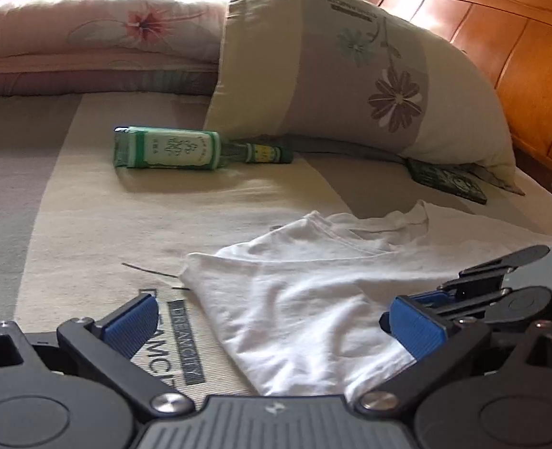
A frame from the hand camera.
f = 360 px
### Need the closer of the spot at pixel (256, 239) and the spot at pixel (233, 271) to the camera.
spot at pixel (233, 271)

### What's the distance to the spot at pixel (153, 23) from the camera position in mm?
533

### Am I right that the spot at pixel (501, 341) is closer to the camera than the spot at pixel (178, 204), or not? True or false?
true

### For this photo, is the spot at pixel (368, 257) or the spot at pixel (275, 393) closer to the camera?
spot at pixel (275, 393)

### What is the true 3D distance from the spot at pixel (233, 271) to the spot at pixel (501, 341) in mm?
231

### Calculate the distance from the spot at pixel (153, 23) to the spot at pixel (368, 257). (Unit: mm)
528

